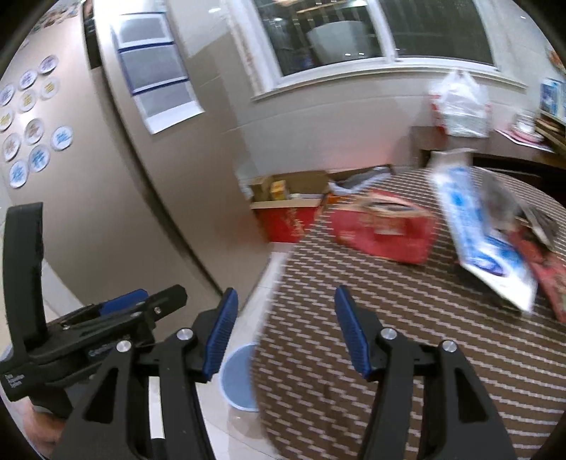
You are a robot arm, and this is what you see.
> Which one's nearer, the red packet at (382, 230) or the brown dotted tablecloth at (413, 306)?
Depth-wise, of the red packet at (382, 230) and the brown dotted tablecloth at (413, 306), the nearer is the brown dotted tablecloth.
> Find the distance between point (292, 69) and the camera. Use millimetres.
Point (292, 69) appears at a camera distance of 1047 mm.
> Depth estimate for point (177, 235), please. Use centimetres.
Relative to the camera, point (177, 235) sits at a depth of 79.6 cm.
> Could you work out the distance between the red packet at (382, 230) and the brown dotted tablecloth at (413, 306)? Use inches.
The vector from the red packet at (382, 230) to the brown dotted tablecloth at (413, 306) has a length of 3.6 in.
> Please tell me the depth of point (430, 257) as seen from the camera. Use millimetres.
The camera is separated from point (430, 257) by 205 mm.
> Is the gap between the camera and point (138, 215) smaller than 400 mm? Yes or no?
No
